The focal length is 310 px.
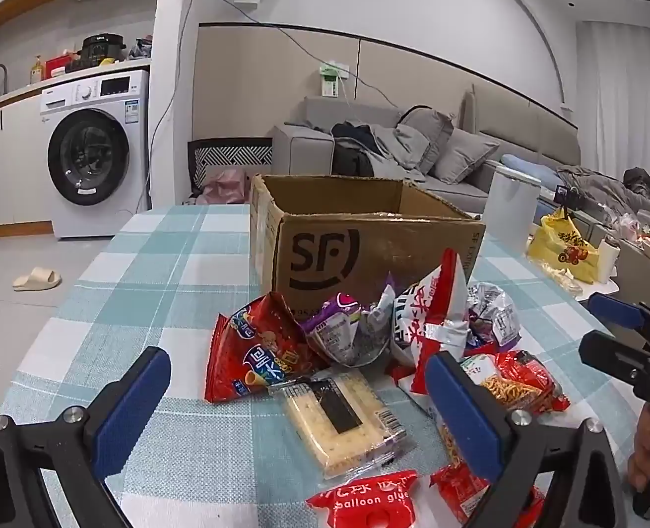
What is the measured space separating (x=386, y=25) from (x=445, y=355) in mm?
2944

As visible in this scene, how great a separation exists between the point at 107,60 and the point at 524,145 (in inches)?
156.74

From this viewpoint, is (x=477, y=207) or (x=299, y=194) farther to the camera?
(x=477, y=207)

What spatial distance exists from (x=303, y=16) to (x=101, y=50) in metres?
1.612

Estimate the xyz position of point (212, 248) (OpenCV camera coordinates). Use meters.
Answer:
(-0.195, -0.027, 0.507)

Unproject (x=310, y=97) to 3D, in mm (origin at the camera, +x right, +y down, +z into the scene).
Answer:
(-89, -1319, 2169)

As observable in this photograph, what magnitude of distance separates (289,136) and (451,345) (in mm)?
1631

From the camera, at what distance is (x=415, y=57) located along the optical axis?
223.4 cm

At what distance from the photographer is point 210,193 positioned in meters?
2.291

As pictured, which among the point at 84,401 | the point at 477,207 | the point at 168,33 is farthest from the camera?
the point at 477,207

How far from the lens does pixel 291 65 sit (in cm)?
209.3

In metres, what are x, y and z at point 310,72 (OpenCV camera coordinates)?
(-0.084, -1.571, 2.152)

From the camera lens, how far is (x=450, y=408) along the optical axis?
89mm

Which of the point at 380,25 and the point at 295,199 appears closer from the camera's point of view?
the point at 295,199

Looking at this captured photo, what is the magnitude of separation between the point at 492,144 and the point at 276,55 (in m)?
1.847

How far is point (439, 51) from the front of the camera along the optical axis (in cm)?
225.0

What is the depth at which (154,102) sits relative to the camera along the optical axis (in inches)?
57.54

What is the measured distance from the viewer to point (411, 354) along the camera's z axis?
24.3 centimetres

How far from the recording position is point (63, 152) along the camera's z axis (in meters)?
1.330

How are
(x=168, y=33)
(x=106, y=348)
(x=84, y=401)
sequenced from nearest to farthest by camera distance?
(x=84, y=401) < (x=106, y=348) < (x=168, y=33)

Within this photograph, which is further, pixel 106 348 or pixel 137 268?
pixel 137 268

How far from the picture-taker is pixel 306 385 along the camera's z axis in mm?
251

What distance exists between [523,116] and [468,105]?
2.831ft
